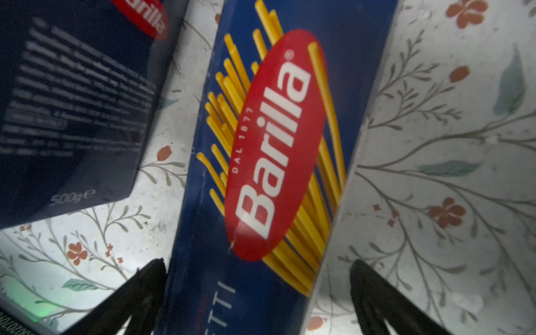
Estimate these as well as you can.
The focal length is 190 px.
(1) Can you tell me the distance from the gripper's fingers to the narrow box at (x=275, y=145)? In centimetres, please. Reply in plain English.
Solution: The gap from the gripper tips to the narrow box is around 6.2 centimetres.
